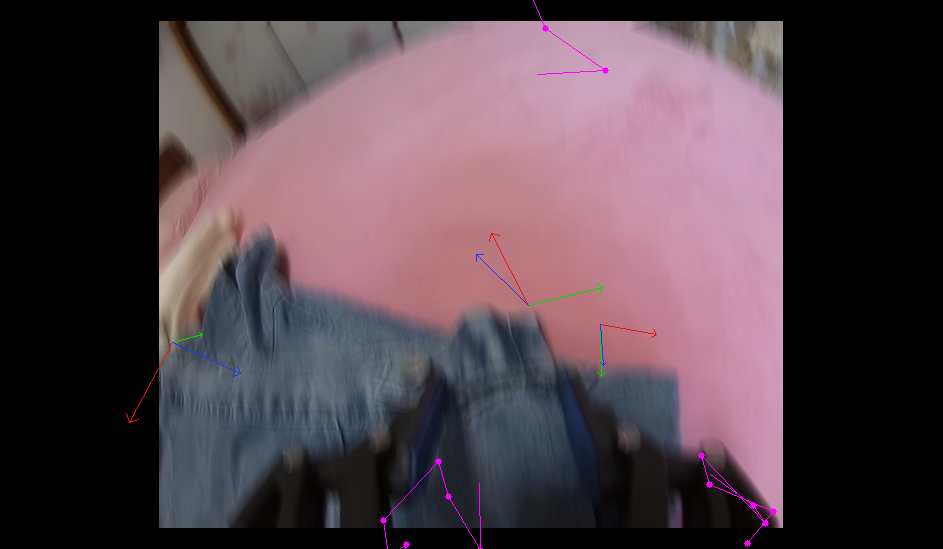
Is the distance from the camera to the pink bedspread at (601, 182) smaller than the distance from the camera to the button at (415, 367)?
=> No.
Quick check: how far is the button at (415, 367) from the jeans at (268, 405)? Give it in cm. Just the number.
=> 11.9
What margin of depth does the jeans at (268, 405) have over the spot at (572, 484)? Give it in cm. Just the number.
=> 6.8
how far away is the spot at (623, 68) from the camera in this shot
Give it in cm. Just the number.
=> 27.8
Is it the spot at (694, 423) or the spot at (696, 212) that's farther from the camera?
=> spot at (696, 212)
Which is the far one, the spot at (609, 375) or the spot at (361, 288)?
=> spot at (361, 288)
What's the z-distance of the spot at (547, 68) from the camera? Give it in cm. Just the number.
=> 33.0
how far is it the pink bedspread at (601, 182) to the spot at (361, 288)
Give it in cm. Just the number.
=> 17.4
